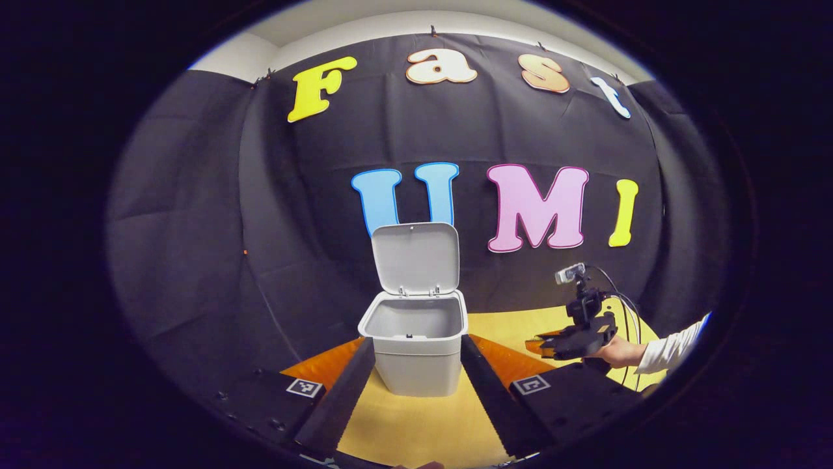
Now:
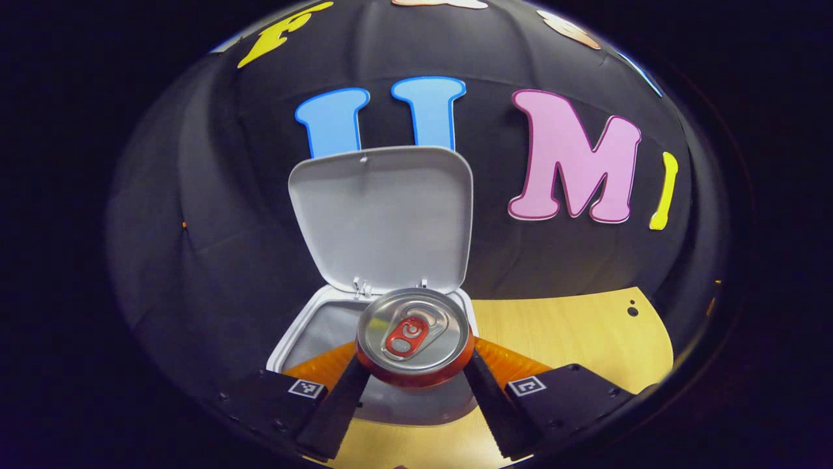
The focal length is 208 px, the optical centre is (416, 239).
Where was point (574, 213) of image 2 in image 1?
[534, 245]
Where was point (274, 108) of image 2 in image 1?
[332, 174]
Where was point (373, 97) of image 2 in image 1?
[403, 176]
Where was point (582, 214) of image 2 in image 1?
[541, 245]
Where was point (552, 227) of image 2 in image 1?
[521, 254]
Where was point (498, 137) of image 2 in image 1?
[479, 202]
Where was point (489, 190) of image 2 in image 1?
[476, 233]
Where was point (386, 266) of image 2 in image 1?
[419, 278]
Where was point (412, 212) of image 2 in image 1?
[432, 250]
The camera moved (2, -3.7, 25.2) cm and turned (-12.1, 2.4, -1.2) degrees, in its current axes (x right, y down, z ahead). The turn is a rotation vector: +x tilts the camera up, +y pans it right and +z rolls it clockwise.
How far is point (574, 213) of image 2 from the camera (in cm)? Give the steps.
Match in image 1: (534, 245)
Lens distortion: too large to triangulate
Depth: about 36.0 cm
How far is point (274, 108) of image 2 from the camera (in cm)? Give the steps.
Match in image 1: (332, 174)
Lens distortion: too large to triangulate
Depth: about 29.7 cm
